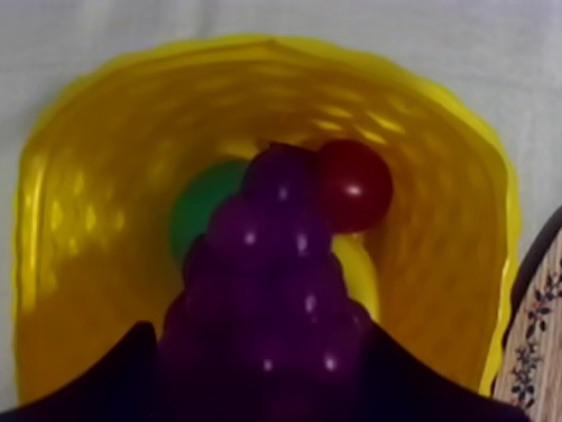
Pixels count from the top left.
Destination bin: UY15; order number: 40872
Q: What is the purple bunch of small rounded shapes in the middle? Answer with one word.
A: Grapes
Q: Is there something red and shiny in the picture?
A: Yes, there is a shiny red round object.
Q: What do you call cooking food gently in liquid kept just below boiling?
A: Simmering
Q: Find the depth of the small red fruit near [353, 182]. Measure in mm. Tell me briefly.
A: It's roughly 190 millimeters from the lens.
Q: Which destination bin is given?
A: The destination bin is UY15.
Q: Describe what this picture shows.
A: A bunch of purple grapes is held above a yellow basket that has red, green and yellow items in it, on a pale cloth.
